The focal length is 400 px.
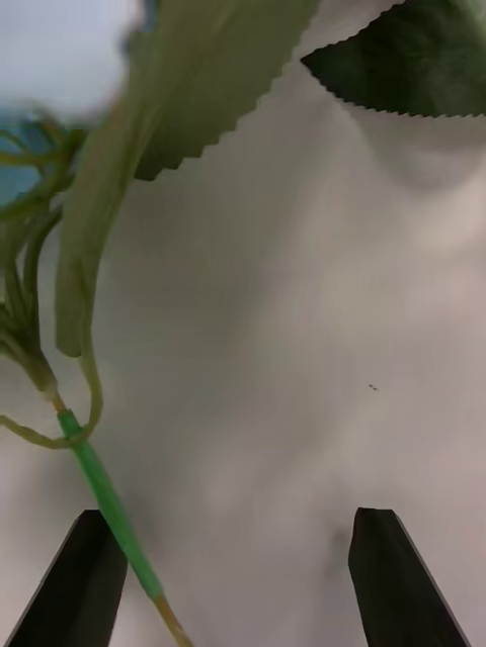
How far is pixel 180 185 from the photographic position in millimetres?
111

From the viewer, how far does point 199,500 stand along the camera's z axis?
0.107 meters

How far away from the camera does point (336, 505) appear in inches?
4.27

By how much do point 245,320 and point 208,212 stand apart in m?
0.032

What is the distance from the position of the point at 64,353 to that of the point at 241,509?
65 mm

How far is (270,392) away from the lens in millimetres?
109

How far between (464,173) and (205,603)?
5.55 inches

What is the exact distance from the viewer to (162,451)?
0.107 meters

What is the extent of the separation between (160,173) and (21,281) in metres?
0.050

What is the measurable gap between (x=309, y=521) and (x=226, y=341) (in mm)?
54

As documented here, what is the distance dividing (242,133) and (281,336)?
5.9cm

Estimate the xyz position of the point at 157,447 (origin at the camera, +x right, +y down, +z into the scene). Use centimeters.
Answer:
(-2.2, 3.3, 10.7)

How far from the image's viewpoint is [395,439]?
11.0cm

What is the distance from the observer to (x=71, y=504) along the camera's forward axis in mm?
105

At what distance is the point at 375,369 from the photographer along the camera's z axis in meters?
0.111

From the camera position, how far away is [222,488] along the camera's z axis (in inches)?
4.22

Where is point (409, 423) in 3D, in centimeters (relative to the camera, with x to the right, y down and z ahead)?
(4.7, 2.8, 11.0)

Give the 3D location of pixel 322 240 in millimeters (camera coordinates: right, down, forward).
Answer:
(23, -24, 112)
